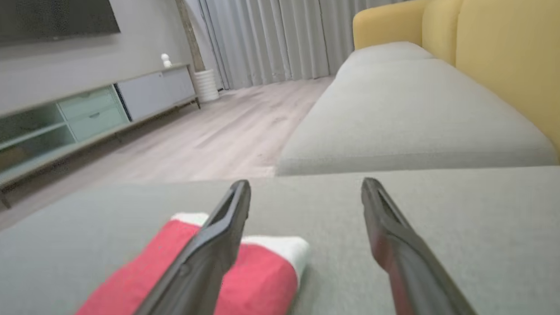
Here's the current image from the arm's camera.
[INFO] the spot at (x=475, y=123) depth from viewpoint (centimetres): 51
